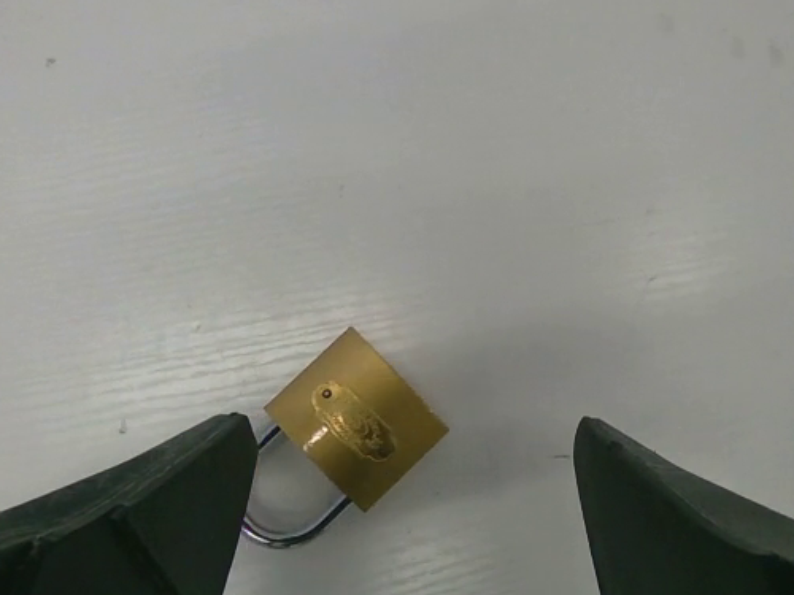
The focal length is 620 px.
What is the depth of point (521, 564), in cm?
22.2
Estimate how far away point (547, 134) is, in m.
0.23
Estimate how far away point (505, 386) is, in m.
0.22
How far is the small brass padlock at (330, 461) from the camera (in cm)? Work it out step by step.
Actual span ≈ 4.7 cm
Endpoints: (272, 401), (372, 505)
Span in pixels = √((372 − 272)² + (505 − 401)²) = 144 px
Depth = focal length × actual span ÷ span in pixels = 620 × 4.7 ÷ 144 = 20.2 cm
